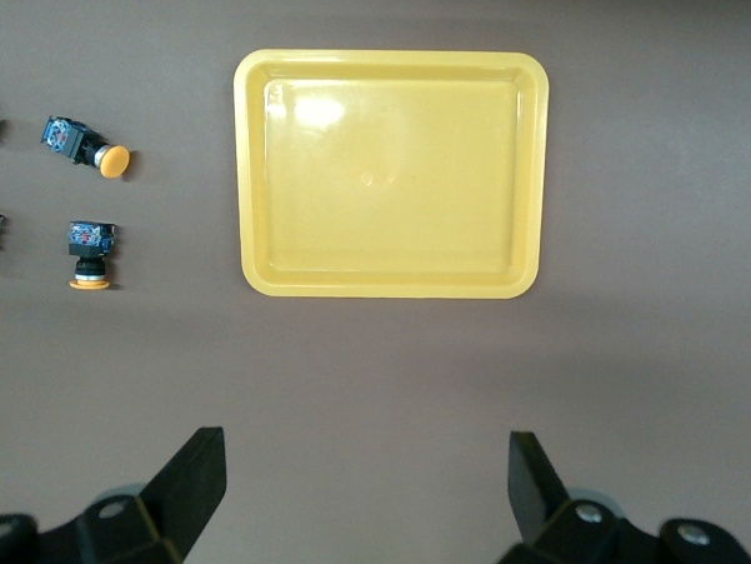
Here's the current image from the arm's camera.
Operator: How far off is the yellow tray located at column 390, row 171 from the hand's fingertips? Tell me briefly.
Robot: That's about 42.2cm.
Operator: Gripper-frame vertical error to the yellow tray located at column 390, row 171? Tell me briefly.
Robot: Move 12.1cm up.
